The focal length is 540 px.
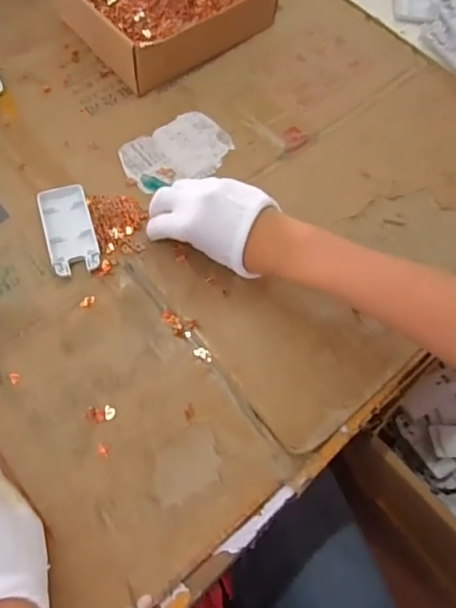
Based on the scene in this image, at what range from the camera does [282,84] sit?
0.604 meters

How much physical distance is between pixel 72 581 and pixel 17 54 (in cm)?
54.5

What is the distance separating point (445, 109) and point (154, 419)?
467 mm

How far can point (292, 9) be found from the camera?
642 millimetres

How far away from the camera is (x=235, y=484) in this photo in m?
0.445

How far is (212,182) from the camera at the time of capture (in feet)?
1.510

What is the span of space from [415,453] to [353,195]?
427 mm

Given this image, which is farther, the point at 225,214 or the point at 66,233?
the point at 66,233

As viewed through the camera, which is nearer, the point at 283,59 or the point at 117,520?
the point at 117,520

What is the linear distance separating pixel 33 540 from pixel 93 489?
0.201 ft

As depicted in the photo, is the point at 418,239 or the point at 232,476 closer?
the point at 232,476

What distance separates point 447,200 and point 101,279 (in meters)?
0.369

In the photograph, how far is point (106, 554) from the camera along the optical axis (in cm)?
41.7

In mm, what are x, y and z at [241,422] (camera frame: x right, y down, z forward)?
(9, 96, 461)

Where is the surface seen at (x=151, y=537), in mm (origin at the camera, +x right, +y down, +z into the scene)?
(-59, 175, 425)

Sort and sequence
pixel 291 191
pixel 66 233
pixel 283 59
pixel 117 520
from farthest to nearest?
pixel 283 59, pixel 291 191, pixel 66 233, pixel 117 520

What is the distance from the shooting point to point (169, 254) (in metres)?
0.512

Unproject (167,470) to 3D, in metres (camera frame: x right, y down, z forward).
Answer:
(-0.050, 0.131, 0.443)

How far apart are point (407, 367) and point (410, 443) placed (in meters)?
0.361

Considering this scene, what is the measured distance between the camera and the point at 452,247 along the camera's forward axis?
56.0 centimetres

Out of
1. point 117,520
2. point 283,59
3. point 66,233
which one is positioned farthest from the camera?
point 283,59

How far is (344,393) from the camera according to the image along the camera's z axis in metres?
0.481

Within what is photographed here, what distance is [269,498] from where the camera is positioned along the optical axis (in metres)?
0.448
